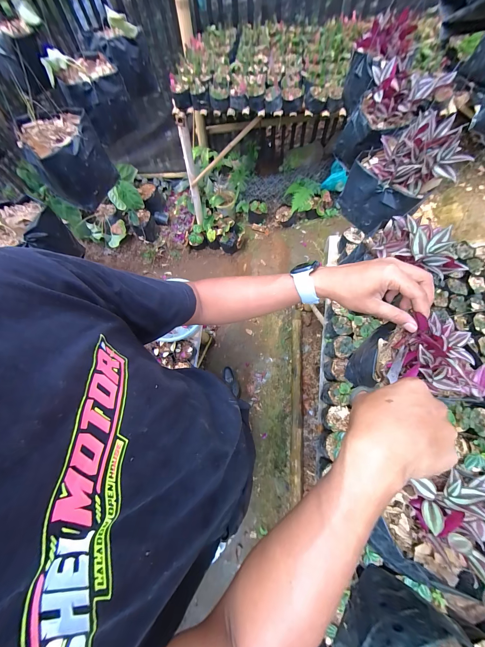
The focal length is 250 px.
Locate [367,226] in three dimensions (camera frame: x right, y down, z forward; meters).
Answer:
(0.290, -0.226, 0.572)

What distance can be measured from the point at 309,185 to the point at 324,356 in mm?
1685

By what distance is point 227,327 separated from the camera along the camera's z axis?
6.613ft

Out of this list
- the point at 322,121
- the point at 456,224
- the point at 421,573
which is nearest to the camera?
the point at 421,573

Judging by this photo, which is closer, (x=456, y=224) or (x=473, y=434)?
(x=473, y=434)

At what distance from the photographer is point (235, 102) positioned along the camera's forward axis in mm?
1309

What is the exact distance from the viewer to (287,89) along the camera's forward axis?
132.2cm

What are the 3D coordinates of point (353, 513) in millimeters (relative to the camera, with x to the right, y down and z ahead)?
(97, 166, 215)

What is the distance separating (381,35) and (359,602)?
1116mm

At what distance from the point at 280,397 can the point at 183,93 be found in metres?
1.855

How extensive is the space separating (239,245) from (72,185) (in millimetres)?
1860

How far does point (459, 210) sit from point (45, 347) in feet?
7.726

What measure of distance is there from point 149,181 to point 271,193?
1.227 metres

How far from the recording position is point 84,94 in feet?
1.801

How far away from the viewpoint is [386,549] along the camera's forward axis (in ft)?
1.014

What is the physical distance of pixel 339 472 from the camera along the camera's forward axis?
229mm

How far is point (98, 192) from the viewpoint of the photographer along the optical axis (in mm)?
574

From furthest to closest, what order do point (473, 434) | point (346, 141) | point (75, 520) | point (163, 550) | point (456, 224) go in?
point (456, 224)
point (473, 434)
point (346, 141)
point (163, 550)
point (75, 520)

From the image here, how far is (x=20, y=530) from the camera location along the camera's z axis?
0.147 meters

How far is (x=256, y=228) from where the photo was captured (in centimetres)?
220.0

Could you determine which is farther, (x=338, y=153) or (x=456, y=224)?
(x=456, y=224)

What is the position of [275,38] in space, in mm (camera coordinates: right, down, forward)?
(186, -1623, 1397)
